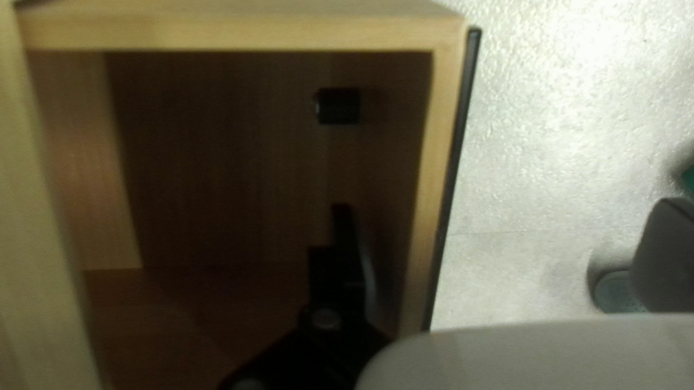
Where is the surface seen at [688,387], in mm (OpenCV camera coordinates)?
(47, 27, 73)

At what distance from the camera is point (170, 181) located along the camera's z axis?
253 mm

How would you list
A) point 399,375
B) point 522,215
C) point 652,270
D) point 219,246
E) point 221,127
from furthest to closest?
point 522,215 → point 219,246 → point 221,127 → point 652,270 → point 399,375

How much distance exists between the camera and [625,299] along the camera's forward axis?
0.323 metres

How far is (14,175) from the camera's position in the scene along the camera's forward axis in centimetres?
8.3

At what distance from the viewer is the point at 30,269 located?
3.60 inches

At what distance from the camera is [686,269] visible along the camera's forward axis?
135 mm

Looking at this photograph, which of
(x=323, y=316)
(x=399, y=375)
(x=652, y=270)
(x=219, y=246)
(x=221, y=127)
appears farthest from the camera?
(x=219, y=246)

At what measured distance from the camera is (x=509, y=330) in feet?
0.275

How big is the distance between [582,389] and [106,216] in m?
0.241

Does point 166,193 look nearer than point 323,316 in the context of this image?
No

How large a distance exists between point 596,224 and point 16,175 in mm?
308

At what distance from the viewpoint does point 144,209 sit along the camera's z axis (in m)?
0.257

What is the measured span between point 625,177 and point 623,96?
0.163 ft

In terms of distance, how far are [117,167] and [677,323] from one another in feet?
0.767

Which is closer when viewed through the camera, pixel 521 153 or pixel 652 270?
pixel 652 270

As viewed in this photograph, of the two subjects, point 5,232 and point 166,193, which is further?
point 166,193

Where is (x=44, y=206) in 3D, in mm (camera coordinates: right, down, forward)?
(-53, 2, 86)

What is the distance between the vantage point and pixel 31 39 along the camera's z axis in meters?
0.082

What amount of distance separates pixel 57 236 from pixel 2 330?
2.7 centimetres

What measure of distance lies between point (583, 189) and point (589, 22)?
0.305 feet

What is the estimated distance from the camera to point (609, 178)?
0.298 metres

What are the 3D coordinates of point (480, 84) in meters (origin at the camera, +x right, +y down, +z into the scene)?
(0.066, -0.055, 0.260)
